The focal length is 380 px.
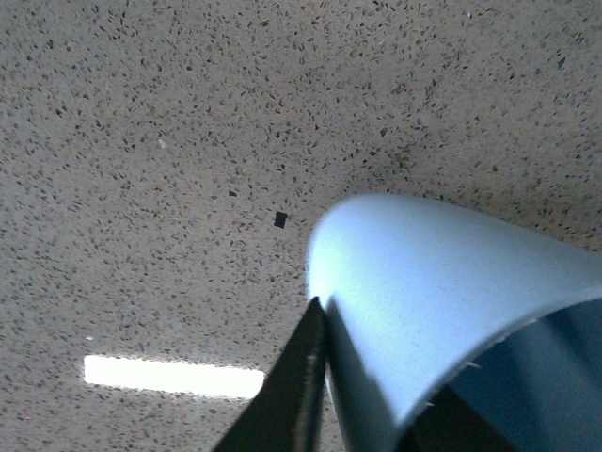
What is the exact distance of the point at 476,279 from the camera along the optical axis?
0.221ft

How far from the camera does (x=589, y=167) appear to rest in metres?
0.166

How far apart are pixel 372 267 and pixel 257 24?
137mm

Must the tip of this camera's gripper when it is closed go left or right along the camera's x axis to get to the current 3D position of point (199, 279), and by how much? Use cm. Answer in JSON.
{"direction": "left", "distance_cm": 5.9}

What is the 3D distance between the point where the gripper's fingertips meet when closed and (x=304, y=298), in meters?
0.083

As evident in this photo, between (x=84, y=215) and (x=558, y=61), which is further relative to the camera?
(x=84, y=215)

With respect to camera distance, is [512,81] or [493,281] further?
[512,81]

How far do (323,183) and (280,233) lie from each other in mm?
31

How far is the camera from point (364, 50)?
169 millimetres

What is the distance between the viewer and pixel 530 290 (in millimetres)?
60

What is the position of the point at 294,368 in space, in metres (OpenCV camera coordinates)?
(-0.001, 0.026, 0.072)

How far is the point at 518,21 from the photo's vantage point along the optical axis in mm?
162

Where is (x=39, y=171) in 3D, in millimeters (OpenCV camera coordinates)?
(-133, -30, 189)

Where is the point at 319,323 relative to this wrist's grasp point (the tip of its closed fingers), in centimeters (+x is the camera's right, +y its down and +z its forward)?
(-0.5, 0.0, -1.5)

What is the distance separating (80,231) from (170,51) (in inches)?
3.94

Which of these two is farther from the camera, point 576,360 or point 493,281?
point 576,360

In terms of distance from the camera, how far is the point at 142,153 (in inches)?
7.20

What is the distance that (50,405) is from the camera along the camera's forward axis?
7.99 inches

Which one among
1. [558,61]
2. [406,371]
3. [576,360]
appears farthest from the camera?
[558,61]

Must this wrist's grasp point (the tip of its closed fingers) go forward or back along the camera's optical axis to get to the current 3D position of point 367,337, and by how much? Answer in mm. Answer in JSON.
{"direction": "back", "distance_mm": 27}

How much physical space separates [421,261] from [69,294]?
0.188 meters

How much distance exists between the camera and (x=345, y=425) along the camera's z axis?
80 millimetres

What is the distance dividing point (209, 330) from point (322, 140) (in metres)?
0.109

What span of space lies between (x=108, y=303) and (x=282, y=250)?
96 mm

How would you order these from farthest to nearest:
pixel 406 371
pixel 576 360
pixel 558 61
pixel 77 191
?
pixel 77 191 > pixel 558 61 > pixel 576 360 > pixel 406 371

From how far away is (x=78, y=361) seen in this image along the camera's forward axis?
0.651ft

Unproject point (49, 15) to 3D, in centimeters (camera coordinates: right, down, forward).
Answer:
(-12.1, -10.4, 18.0)
